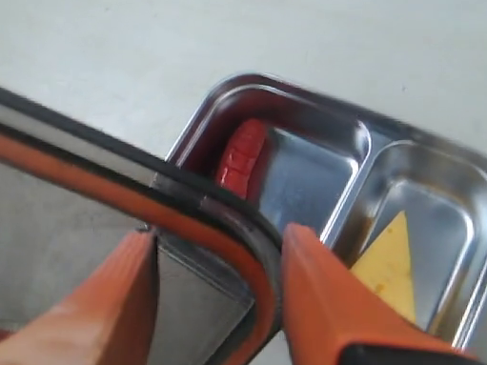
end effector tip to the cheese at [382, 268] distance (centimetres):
21.4
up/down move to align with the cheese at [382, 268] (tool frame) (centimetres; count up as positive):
-11.2
